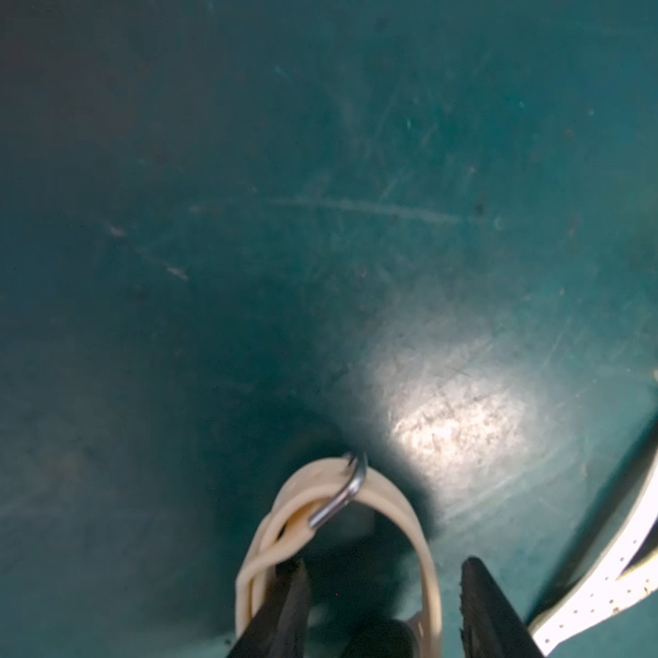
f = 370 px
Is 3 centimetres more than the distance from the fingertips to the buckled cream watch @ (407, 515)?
Yep.
